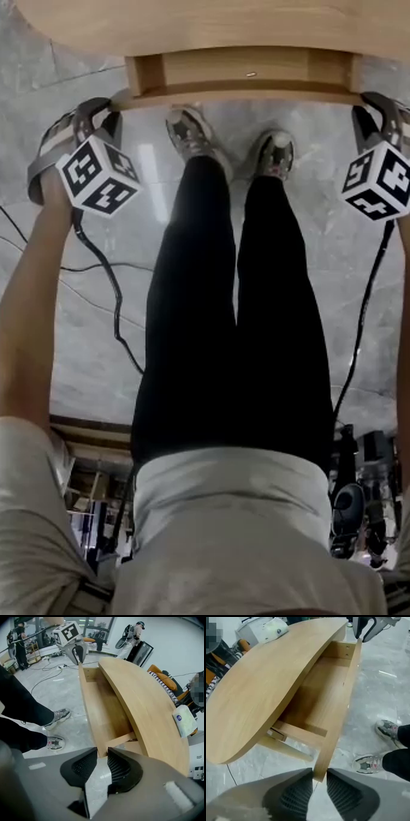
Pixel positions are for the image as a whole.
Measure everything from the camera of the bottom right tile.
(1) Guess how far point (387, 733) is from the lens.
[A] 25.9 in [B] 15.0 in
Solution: B
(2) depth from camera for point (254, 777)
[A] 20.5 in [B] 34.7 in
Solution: A
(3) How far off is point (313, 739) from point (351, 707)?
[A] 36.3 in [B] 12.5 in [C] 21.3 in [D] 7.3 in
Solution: C
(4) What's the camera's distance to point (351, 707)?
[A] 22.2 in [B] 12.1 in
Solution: A
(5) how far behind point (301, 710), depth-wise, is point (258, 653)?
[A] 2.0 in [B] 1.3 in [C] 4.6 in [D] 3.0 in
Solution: A
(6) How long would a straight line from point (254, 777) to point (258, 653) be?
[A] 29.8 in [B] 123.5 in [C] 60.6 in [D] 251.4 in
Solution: A
